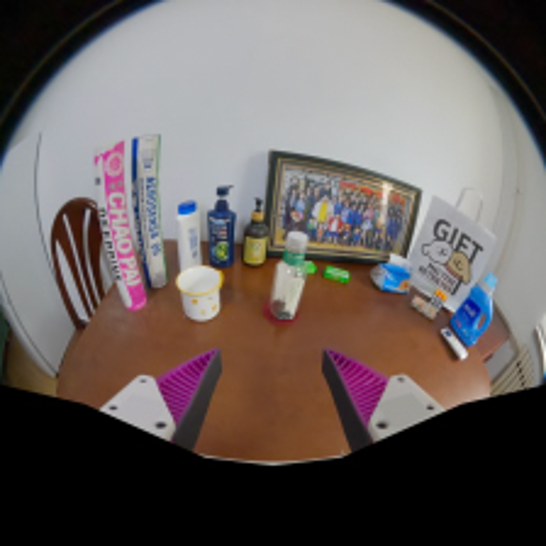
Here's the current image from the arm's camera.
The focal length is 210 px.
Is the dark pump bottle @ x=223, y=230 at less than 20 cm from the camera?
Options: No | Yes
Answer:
No
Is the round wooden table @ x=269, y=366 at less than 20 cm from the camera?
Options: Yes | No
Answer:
No
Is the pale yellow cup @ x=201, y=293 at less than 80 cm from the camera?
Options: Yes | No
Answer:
Yes
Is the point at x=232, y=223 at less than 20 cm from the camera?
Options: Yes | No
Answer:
No
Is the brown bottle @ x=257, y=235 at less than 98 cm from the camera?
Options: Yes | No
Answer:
Yes
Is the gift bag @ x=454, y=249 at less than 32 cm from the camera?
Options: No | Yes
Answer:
No
